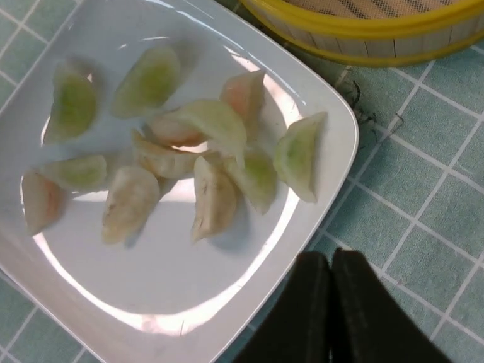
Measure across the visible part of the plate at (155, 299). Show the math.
True span ≈ 24.1 cm
Opposite edges: (52, 316), (259, 32)
Apparent span = sqrt((259 - 52)^2 + (316 - 32)^2) = 351 px
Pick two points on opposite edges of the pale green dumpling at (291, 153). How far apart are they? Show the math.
True span ≈ 2.6 cm
Opposite edges: (275, 152), (314, 156)
Apparent span = sqrt((314 - 275)^2 + (156 - 152)^2) = 39 px
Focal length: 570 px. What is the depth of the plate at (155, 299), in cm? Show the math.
Depth = focal length * true span / apparent span = 570 * 24.1 / 351 = 39.1 cm
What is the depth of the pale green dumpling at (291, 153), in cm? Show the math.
Depth = focal length * true span / apparent span = 570 * 2.6 / 39 = 38.0 cm
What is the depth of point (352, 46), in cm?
35.5
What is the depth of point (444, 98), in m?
0.382
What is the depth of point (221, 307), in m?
0.379
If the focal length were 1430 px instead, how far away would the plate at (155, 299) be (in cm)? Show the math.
Depth = focal length * true span / apparent span = 1430 * 24.1 / 351 = 98.2 cm
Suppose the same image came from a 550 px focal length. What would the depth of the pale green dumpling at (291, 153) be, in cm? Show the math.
Depth = focal length * true span / apparent span = 550 * 2.6 / 39 = 36.7 cm
